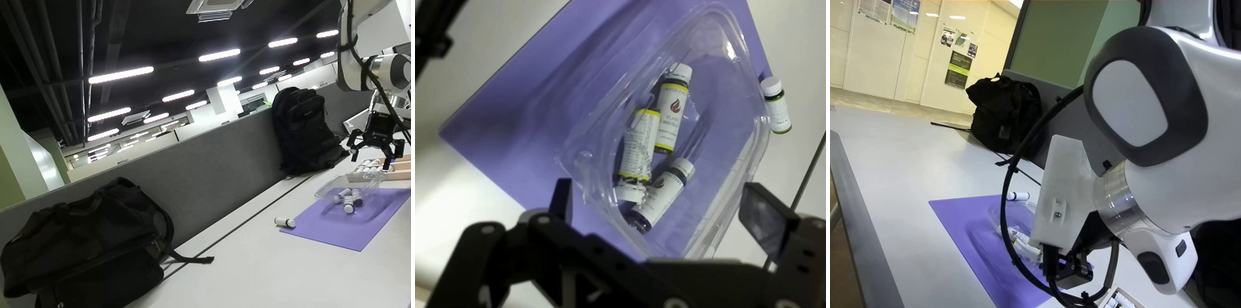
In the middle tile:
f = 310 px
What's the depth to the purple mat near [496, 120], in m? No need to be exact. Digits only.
0.20
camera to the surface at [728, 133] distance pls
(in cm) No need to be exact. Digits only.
38
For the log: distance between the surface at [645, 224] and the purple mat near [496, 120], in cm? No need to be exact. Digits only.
15
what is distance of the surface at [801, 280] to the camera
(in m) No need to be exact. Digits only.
0.08
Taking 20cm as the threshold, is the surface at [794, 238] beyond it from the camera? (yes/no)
No
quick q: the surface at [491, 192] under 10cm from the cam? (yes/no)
No
